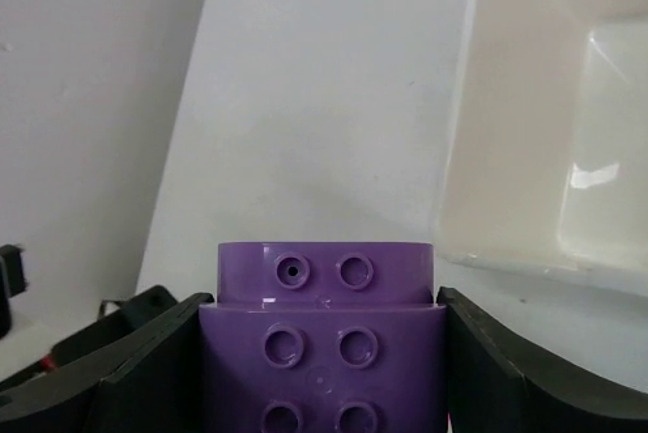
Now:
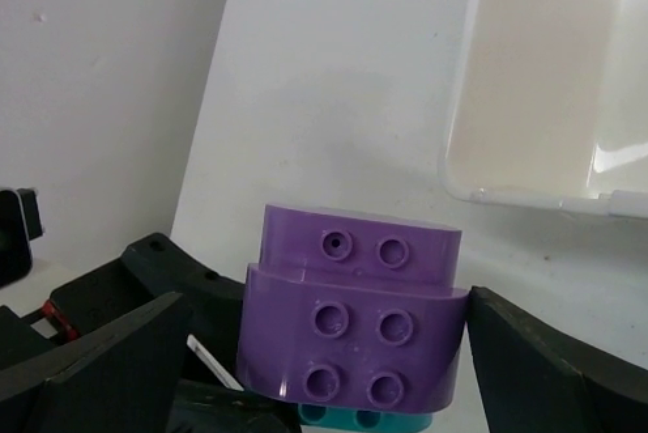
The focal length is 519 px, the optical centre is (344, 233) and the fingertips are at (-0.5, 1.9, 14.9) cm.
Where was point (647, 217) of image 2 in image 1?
[622, 292]
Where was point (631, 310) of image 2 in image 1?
[601, 351]
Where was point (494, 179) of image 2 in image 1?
[482, 241]
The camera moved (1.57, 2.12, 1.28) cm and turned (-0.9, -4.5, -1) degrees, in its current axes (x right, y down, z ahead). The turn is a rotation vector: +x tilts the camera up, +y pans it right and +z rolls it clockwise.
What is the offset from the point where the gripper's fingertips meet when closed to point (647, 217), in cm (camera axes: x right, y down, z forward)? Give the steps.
In image 1: (622, 292)
Lens distortion: small
With the camera's turn undone = (622, 292) rotated by (0.9, 4.5, 1) degrees = (675, 292)
Disparity in y = 292 - 217 = 75 px
Pixels from centre = 292 - 233 = 59 px
Depth = (focal length × move down - pixels from centre × move ahead) / disparity = (519 × 2.12 - 59 × 1.28) / 75 = (1100.28 - 75.52) / 75 = 1024.76 / 75 = 13.7 cm
Right of the camera = (x - centre x) × depth / focal length = (647 - 344) × 13.7 / 519 = 8.0 cm
Down from the camera = (y - centre y) × depth / focal length = (217 - 233) × 13.7 / 519 = -0.4 cm
Offset = (right, down, depth) - fingertips = (8.0, -0.4, 13.7) - (-0.5, 1.9, 14.9) = (8.5, -2.3, -1.2) cm
Between the fingers? no
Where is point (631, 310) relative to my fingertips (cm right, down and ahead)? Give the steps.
In image 1: (601, 351)
Lens distortion: small
With the camera's turn undone = (601, 351) rotated by (0.9, 4.5, 1) degrees = (651, 352)
Disparity in y = 352 - 310 = 42 px
Pixels from centre = 352 - 233 = 119 px
Depth = (focal length × move down - pixels from centre × move ahead) / disparity = (519 × 2.12 - 119 × 1.28) / 42 = (1100.28 - 152.32) / 42 = 947.96 / 42 = 22.6 cm
Right of the camera ≈ 12.7 cm
Down from the camera ≈ 3.4 cm
Offset = (right, down, depth) - fingertips = (12.7, 3.4, 22.6) - (-0.5, 1.9, 14.9) = (13.2, 1.5, 7.7) cm
Between the fingers? no
